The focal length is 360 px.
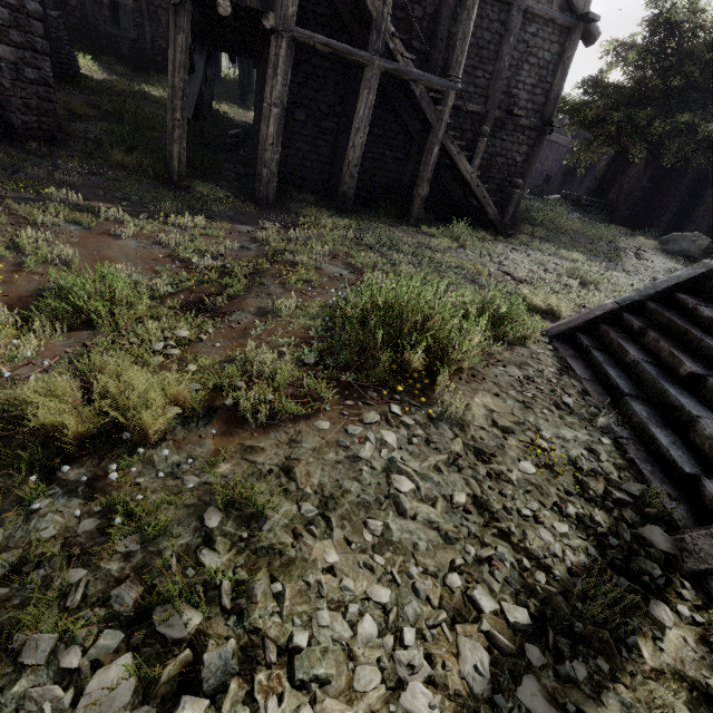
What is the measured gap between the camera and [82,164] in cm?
882

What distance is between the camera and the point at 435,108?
10.2 metres

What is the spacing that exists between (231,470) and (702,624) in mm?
3095

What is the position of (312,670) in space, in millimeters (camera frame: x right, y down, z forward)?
(-202, 1436, 1633)

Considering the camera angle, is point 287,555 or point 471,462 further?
point 471,462

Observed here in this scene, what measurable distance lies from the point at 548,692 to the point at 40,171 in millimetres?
11186

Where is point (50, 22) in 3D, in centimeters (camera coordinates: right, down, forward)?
(-1339, -1461, 1561)

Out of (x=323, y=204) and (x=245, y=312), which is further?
(x=323, y=204)

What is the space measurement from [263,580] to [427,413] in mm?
2013

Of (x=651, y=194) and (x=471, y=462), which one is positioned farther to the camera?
(x=651, y=194)

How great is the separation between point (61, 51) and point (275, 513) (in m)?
19.7

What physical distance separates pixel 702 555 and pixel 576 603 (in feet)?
3.85

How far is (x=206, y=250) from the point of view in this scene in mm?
7070

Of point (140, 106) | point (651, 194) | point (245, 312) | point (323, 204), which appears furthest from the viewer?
point (651, 194)

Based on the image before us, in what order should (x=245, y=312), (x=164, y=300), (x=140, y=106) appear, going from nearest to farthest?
(x=245, y=312) < (x=164, y=300) < (x=140, y=106)

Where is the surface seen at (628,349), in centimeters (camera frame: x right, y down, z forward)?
(346, -9, 452)

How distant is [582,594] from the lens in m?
2.19

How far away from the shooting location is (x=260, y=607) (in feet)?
5.90

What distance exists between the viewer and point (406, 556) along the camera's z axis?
7.13 feet

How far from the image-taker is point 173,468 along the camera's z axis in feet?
7.75

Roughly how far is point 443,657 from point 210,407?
7.45 ft

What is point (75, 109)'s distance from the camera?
486 inches

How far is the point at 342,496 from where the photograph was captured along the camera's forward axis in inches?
96.1
